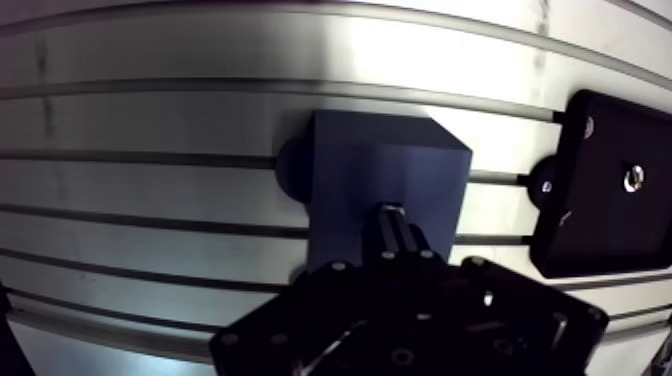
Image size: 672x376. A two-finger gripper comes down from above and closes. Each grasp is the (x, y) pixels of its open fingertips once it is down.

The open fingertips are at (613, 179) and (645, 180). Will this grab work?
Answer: Yes

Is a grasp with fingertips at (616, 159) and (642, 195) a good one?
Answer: Yes

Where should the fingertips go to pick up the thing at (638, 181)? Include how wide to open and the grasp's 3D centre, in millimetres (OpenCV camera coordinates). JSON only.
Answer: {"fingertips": [[626, 155], [633, 196]], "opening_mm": 44, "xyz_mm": [261, -13, 246]}

